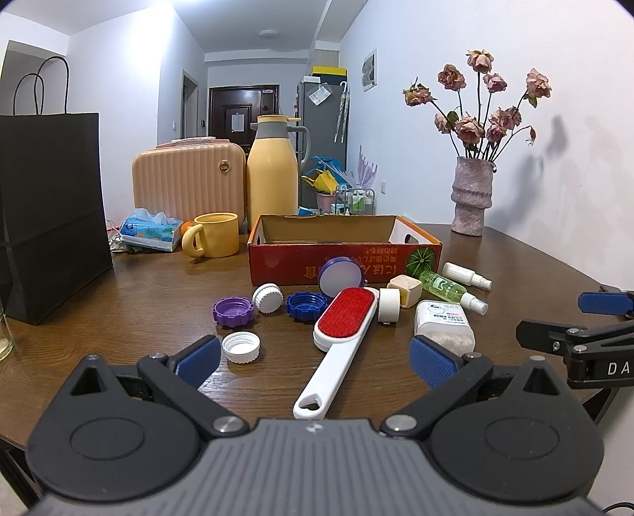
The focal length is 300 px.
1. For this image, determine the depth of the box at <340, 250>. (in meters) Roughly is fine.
0.46 m
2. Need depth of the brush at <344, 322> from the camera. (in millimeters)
328 mm
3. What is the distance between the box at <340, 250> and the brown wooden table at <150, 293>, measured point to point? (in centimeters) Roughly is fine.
32 cm
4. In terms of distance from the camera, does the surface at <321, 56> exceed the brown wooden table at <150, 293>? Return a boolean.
true
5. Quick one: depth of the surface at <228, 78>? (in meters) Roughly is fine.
4.09 m
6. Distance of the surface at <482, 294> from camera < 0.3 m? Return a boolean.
false
